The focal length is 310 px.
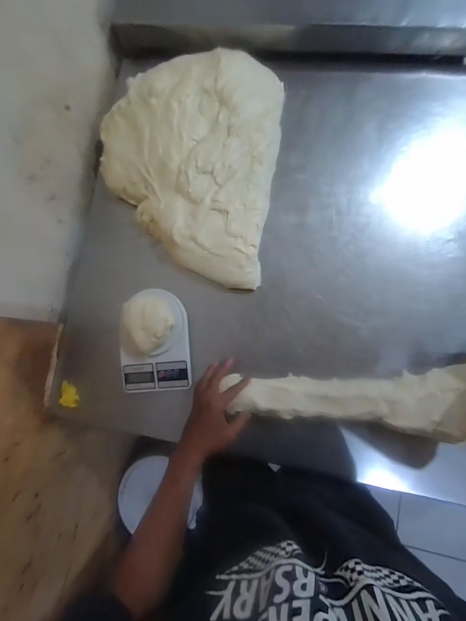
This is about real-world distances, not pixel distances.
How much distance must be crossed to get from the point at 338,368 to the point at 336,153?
18.41 inches

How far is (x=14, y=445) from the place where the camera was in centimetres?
62.8

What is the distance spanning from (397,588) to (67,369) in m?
0.747

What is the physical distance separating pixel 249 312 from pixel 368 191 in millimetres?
366

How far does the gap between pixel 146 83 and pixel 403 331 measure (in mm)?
757

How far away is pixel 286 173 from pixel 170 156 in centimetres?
25.8

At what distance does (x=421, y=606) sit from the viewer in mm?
249

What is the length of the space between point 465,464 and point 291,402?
1.031 feet

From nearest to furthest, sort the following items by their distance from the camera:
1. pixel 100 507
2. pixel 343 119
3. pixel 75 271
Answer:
1. pixel 343 119
2. pixel 75 271
3. pixel 100 507

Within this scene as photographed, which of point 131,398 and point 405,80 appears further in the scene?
point 131,398

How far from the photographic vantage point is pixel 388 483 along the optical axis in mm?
581

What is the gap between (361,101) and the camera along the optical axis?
67.0cm

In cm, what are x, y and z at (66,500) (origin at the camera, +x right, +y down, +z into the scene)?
(-46.1, 52.6, 84.6)

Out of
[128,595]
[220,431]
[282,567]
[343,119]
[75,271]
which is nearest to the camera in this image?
[282,567]

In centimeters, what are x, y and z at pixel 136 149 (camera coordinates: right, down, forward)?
(-21.2, -35.5, 67.4)

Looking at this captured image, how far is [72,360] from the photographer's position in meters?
0.769

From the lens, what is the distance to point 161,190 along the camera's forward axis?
669 millimetres

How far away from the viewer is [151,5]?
2.167 feet

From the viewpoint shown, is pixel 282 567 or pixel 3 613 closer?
pixel 282 567

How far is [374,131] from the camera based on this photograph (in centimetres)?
66.4

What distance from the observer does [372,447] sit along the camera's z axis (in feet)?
1.975

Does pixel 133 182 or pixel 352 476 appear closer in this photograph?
pixel 352 476

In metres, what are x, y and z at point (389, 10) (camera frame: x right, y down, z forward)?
(0.316, -0.606, 0.617)
